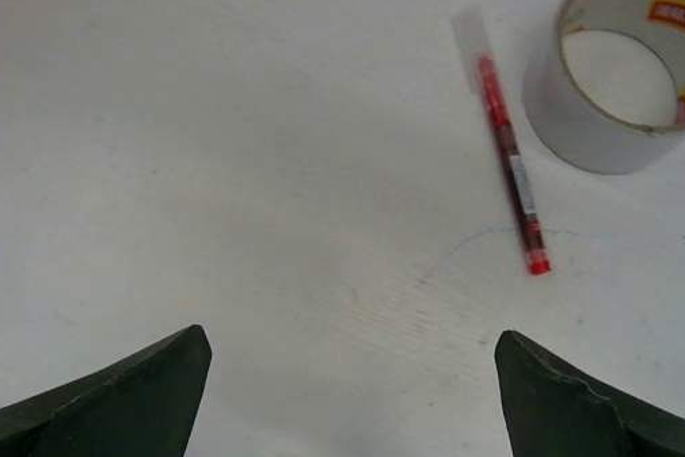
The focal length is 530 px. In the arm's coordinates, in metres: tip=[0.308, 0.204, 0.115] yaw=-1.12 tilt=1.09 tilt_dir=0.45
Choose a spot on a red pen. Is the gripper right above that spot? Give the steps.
Red pen: at (471, 31)
Where the gripper would land: (359, 362)
Error right in the picture ~ 0.055 m
Error up in the picture ~ 0.171 m
Picture right, in the arm's axes = (cos(yaw), sin(yaw)) = (cos(-1.12), sin(-1.12)) = (0.436, -0.900)
Picture up, in the arm's axes = (-sin(yaw), cos(yaw)) = (0.900, 0.436)
Move = error right * picture right + error up * picture up = 0.055 * (0.436, -0.900) + 0.171 * (0.900, 0.436) = (0.178, 0.025) m
Target = tip + move = (0.308, 0.204) + (0.178, 0.025) = (0.486, 0.229) m
Distance to move = sqrt(0.178**2 + 0.025**2) = 0.180 m
Lined up (within 0.02 m)? 0.180 >= 0.02, so no
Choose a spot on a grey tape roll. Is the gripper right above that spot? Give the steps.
Grey tape roll: at (654, 4)
Where the gripper would land: (359, 362)
Error right in the picture ~ 0.138 m
Error up in the picture ~ 0.169 m
Picture right, in the arm's axes = (cos(yaw), sin(yaw)) = (cos(-1.12), sin(-1.12)) = (0.436, -0.900)
Picture up, in the arm's axes = (-sin(yaw), cos(yaw)) = (0.900, 0.436)
Move = error right * picture right + error up * picture up = 0.138 * (0.436, -0.900) + 0.169 * (0.900, 0.436) = (0.212, -0.051) m
Target = tip + move = (0.308, 0.204) + (0.212, -0.051) = (0.520, 0.153) m
Distance to move = sqrt(0.212**2 + (-0.051)**2) = 0.218 m
Lined up (within 0.02 m)? 0.218 >= 0.02, so no
